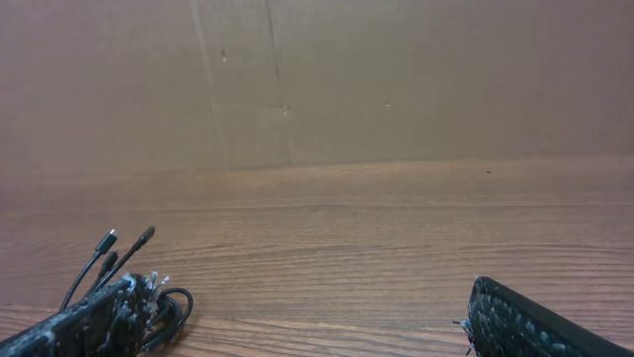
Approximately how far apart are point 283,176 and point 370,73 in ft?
0.809

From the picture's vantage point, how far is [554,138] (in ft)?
1.862

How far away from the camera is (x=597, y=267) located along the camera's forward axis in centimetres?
32.9

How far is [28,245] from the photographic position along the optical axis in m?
0.499

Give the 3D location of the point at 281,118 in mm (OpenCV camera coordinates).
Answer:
(-68, -115, 621)

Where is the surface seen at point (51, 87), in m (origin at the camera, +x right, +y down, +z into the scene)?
(-0.554, -0.191, 0.659)

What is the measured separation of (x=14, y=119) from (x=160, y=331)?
0.719m

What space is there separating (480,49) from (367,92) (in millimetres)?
195

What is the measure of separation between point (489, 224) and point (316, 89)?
36.0 centimetres

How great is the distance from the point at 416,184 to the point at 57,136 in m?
0.773

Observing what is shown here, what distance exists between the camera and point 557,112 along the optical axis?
550 mm

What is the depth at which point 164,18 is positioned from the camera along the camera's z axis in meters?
0.573

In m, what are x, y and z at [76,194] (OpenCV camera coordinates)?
(-0.501, 0.033, 0.659)

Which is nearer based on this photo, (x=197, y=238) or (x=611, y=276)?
(x=611, y=276)

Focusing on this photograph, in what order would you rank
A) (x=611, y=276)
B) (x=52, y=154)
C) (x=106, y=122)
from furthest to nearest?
(x=52, y=154) > (x=106, y=122) > (x=611, y=276)

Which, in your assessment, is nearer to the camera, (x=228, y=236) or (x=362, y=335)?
(x=362, y=335)

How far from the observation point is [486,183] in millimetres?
509

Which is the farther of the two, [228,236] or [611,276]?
[228,236]

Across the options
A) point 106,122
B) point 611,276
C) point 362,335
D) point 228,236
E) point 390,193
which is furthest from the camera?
point 106,122

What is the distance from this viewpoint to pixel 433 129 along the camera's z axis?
1.937ft

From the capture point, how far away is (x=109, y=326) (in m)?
0.076

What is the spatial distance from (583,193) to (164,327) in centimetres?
55.4

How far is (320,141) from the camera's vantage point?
0.630 m
